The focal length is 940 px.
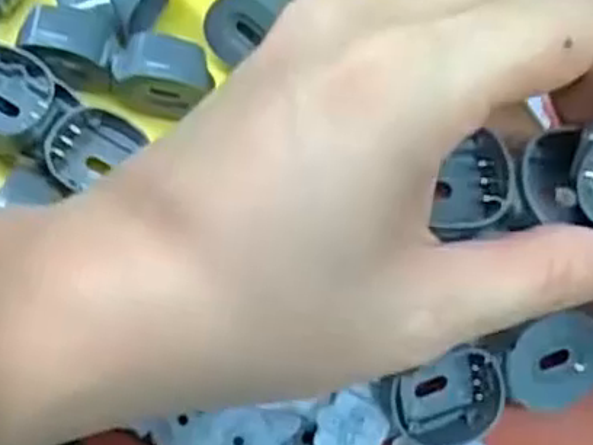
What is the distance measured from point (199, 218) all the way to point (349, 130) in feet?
0.10

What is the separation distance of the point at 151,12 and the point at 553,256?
14.0cm

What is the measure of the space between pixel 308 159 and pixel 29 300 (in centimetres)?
5.6

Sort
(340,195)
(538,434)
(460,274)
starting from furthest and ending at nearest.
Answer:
(538,434)
(460,274)
(340,195)

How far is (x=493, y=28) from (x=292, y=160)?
4.1cm

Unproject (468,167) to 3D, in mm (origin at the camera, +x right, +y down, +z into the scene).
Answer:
(37, -12, 205)

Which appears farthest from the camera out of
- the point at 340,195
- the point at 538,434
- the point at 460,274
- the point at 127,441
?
the point at 538,434

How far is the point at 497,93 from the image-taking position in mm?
163

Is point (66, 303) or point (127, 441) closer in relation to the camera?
point (66, 303)

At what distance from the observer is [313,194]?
0.16m

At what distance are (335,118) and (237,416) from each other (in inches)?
3.85

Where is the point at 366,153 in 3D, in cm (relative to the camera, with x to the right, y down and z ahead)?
(1.2, -1.2, 15.9)

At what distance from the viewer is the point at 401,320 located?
17.3cm

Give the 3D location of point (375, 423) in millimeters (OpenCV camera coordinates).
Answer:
(20, 51, 237)

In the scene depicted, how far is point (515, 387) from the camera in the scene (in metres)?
0.24

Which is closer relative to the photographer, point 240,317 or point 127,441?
point 240,317

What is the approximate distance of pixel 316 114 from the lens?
161 millimetres

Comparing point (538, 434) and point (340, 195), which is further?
point (538, 434)

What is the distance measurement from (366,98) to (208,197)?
0.03m

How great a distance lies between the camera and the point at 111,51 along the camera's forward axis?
263 millimetres

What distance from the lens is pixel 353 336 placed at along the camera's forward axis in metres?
0.17

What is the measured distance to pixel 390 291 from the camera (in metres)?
0.17

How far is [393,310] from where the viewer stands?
0.17m
